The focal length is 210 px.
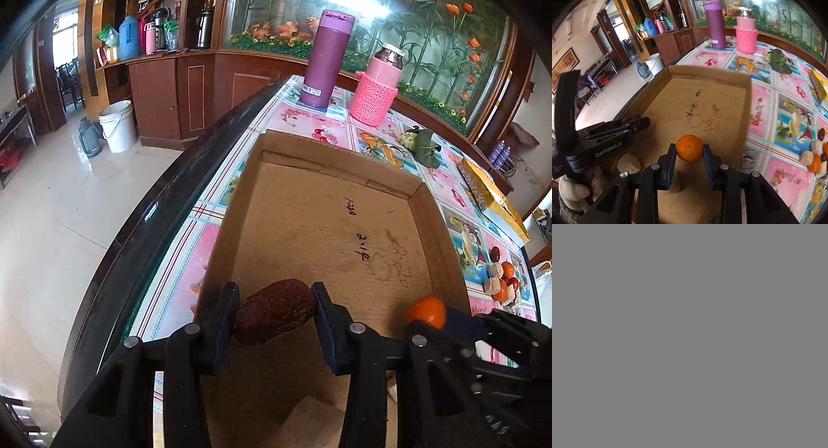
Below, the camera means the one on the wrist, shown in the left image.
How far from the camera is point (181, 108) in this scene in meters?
1.12

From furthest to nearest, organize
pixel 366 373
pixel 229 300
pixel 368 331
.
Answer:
pixel 229 300 > pixel 368 331 > pixel 366 373

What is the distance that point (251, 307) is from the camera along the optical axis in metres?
0.10

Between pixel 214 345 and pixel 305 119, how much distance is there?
34.9 cm

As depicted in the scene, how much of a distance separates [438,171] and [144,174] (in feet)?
4.94

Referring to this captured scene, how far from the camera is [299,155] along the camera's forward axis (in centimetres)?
21.8

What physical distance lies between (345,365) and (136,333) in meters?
0.13

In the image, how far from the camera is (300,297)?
0.340ft

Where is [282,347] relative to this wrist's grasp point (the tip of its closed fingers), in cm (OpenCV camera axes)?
(0.5, 3.8, -1.1)

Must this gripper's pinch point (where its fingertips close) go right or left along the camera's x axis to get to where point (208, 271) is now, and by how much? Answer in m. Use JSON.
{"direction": "left", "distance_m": 0.035}

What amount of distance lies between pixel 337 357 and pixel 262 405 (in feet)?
0.24

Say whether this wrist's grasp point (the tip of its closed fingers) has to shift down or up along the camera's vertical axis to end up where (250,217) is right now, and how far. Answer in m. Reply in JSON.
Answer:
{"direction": "up", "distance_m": 0.047}

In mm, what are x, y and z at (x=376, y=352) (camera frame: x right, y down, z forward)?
(36, 43, 60)

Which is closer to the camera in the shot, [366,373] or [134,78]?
[366,373]

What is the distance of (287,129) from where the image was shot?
0.940 ft

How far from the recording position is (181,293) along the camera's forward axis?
0.435 feet

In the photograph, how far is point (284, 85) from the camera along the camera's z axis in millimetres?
392

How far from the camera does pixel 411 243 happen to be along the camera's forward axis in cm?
19.2

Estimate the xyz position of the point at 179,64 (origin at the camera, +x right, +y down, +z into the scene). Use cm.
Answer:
(-56.0, -98.4, 85.1)

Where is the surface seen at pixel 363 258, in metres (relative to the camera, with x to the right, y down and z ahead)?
(0.076, 0.023, 0.170)

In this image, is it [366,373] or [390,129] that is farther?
[390,129]

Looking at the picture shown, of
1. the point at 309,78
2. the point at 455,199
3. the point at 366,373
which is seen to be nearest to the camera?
the point at 366,373

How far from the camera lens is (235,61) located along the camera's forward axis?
0.94 m

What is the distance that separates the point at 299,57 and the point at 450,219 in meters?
1.19

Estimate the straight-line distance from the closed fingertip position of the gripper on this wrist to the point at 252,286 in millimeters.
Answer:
20

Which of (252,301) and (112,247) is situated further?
(112,247)

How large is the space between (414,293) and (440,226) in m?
0.08
